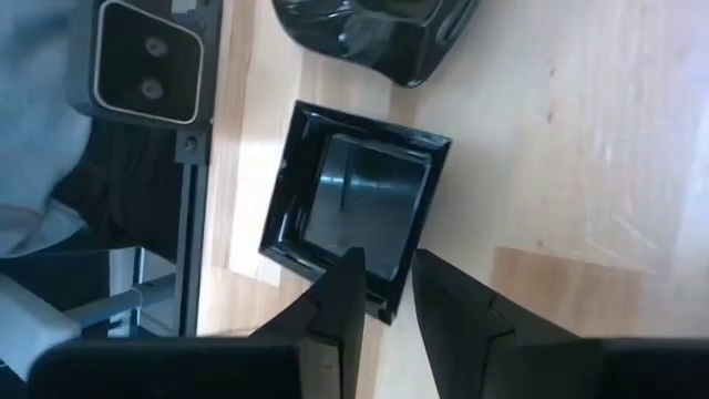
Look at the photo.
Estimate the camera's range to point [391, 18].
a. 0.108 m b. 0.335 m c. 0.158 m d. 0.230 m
a.
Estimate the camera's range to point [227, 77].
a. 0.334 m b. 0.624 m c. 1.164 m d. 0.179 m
d.
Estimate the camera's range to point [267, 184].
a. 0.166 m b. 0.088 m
a.
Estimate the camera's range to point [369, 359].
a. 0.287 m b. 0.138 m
b.
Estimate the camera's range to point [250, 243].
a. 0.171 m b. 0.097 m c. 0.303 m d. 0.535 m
a.
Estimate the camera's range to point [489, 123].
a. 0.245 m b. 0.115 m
b.
